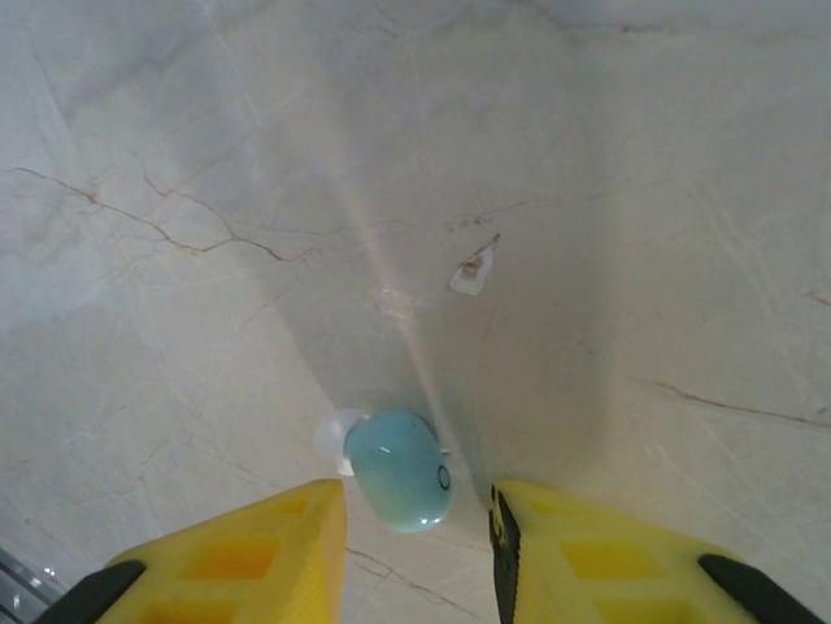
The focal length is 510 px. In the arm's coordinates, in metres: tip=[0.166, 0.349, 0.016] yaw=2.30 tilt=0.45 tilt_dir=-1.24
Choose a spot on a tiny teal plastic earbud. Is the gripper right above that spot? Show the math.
Tiny teal plastic earbud: pixel (394, 451)
Spot straight below the gripper: (417, 506)
Error right in the picture ≈ -0.003 m
Error up in the picture ≈ 0.011 m
Picture right, in the arm's axes = (cos(yaw), sin(yaw)) = (cos(2.30), sin(2.30)) = (-0.666, 0.746)
Picture up, in the arm's axes = (-sin(yaw), cos(yaw)) = (-0.746, -0.666)
Move = error right * picture right + error up * picture up = -0.003 * (-0.666, 0.746) + 0.011 * (-0.746, -0.666) = (-0.006, -0.010) m
Target = tip + move = (0.166, 0.349) + (-0.006, -0.010) = (0.160, 0.339) m
Distance to move = sqrt((-0.006)^2 + (-0.010)^2) = 0.012 m
Lined up (within 0.02 m)? 0.012 < 0.02, so yes
